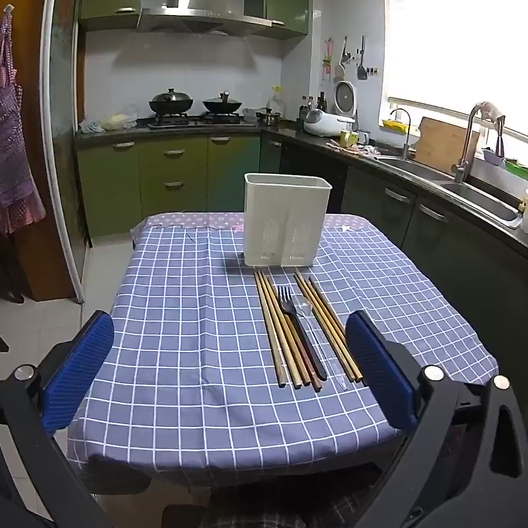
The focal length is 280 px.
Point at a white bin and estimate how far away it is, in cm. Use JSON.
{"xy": [285, 207], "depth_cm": 46.3}
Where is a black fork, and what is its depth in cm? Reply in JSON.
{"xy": [283, 292], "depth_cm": 45.3}
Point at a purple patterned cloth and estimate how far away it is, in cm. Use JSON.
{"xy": [184, 401], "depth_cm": 27.3}
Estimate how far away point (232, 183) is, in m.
2.063
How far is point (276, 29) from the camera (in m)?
1.817
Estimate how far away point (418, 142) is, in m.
1.267
